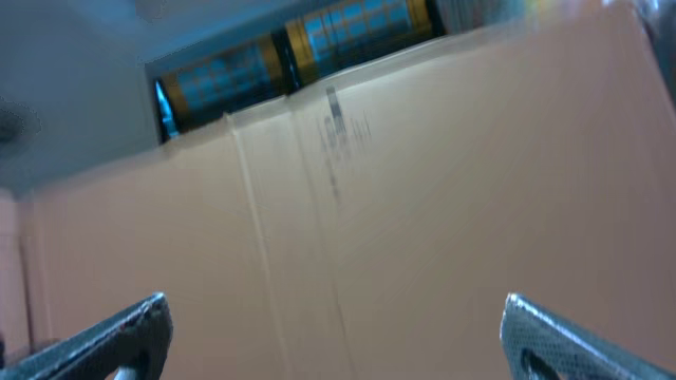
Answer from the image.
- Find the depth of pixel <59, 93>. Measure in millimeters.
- Maybe 1243 mm.
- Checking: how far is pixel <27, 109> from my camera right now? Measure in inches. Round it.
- Roughly 49 in.
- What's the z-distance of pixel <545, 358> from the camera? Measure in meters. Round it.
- I'd estimate 0.08 m.
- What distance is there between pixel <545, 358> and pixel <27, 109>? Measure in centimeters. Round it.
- About 170 cm.
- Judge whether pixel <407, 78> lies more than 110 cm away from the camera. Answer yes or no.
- no
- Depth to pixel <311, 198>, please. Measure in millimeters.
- It's about 737 mm away.
